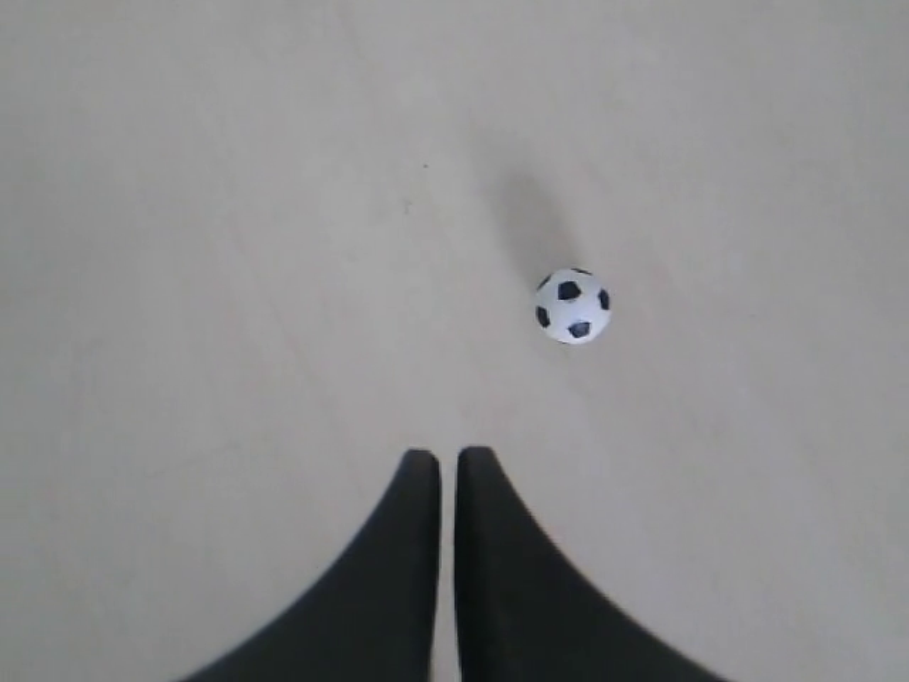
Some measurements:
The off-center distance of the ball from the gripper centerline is 5.6 centimeters to the right.
